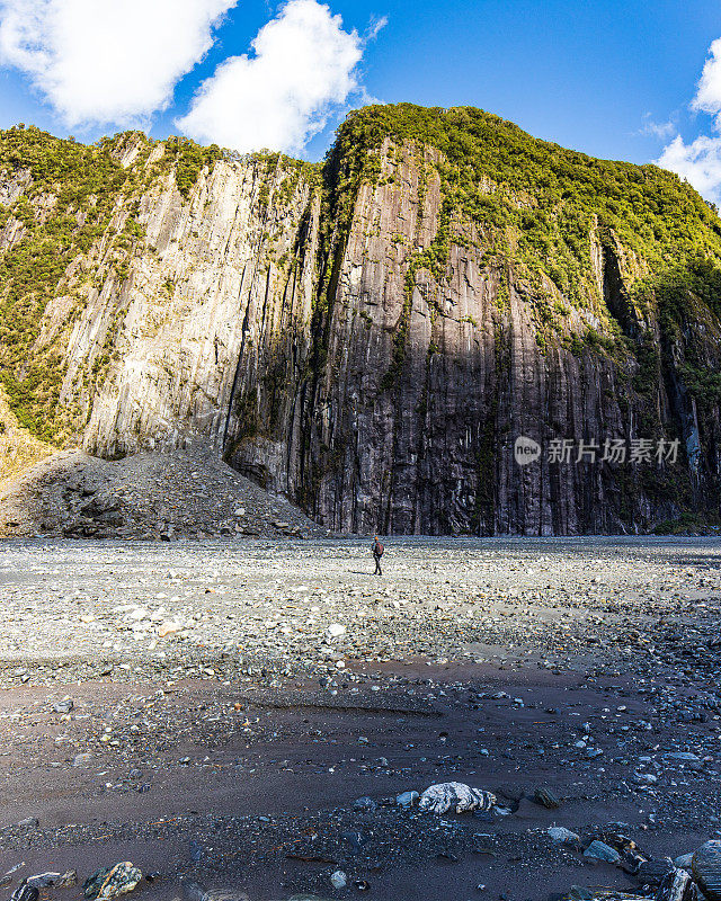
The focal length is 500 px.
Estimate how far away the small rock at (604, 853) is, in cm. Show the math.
Opposite edges: (583, 851), (620, 860)
True size ≈ 23.3 cm
Size in the image = √((620 − 583)² + (860 − 851)²) = 38 px
Distance from the camera = focal length × true size ÷ size in the image = 500 × 23.3 ÷ 38 = 306.6 cm
